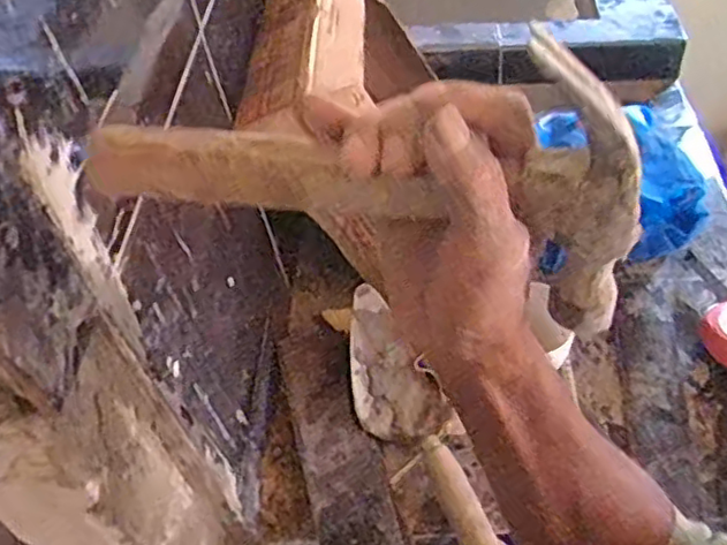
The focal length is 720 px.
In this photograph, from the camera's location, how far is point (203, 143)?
0.315 metres

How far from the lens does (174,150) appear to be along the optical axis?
0.316m

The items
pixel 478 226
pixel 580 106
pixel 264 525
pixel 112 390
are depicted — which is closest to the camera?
pixel 580 106

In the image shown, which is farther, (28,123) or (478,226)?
(28,123)

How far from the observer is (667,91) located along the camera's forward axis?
1156 millimetres

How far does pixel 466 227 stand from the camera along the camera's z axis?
0.281m

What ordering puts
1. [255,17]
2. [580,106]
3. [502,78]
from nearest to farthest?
[580,106] < [255,17] < [502,78]

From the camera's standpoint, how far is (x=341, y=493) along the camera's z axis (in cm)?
71.6

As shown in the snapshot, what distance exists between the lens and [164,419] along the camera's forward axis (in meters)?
0.570

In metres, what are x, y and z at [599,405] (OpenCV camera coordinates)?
(0.265, 0.148, 0.795)

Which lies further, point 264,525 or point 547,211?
point 264,525

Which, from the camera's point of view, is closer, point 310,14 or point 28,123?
point 28,123

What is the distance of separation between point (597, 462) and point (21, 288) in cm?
29.6

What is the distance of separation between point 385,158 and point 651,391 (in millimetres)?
632

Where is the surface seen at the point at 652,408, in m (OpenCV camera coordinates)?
(0.323, 0.152, 0.787)

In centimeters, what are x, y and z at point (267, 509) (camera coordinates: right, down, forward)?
(-9.2, 23.3, 75.0)

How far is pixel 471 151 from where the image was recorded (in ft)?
0.881

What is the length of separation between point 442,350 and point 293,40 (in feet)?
1.733

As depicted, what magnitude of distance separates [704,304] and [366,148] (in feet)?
2.399

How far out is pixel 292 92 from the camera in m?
0.710

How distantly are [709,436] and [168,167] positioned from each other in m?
0.669

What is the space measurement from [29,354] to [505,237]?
24.3 centimetres

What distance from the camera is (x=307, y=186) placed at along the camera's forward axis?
1.003ft
